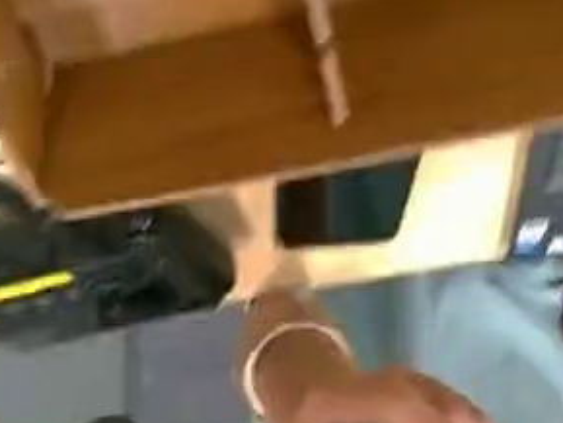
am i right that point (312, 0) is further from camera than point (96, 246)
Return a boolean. False
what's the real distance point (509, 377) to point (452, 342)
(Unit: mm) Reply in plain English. 63 millimeters
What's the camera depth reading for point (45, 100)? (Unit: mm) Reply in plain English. 285 millimeters, roughly.
